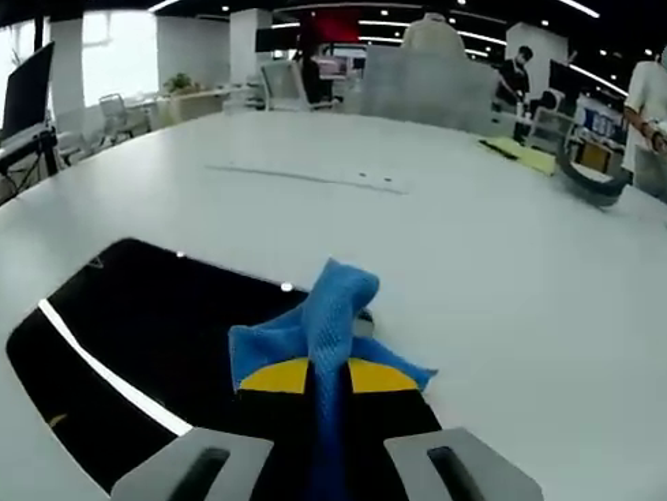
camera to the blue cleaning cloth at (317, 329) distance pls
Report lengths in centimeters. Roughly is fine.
Looks like 12 centimeters.

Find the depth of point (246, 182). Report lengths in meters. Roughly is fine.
Its depth is about 0.34 meters.

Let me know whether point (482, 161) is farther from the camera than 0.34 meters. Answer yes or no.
Yes.

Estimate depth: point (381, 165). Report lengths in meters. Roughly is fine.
0.41 meters or so.

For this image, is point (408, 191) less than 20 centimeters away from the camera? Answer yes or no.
No.

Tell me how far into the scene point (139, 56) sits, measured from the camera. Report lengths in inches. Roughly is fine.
Close to 134 inches.

